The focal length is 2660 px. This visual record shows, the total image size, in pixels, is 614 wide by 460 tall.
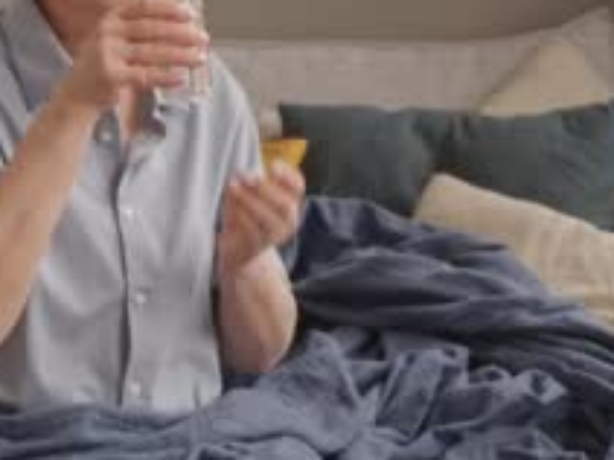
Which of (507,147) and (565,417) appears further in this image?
(507,147)

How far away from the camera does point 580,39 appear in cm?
419

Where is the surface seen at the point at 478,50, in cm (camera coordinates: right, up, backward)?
(26, 27, -411)

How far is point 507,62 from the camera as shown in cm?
411

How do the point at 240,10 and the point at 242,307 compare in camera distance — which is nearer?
the point at 242,307

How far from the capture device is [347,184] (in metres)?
3.63

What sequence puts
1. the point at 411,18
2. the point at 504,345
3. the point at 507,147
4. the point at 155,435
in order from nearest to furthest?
the point at 155,435 → the point at 504,345 → the point at 507,147 → the point at 411,18

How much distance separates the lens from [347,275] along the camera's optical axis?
3140 millimetres

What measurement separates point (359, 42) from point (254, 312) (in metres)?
1.53

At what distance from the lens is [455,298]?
122 inches

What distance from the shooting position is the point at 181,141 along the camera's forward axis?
105 inches

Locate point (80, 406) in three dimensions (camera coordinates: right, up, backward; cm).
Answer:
(-22, -17, -254)

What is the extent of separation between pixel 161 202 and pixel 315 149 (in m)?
1.04

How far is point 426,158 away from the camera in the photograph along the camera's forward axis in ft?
12.1

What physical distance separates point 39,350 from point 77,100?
32 centimetres

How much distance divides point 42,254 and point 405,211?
1.26 m

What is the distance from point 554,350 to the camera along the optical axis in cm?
299

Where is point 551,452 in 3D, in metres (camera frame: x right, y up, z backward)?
(0.25, -0.23, -2.77)

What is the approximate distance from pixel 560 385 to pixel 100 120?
63 cm

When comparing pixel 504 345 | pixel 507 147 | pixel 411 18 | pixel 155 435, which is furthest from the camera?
pixel 411 18

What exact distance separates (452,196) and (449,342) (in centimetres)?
52

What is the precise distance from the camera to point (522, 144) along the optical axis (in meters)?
3.68
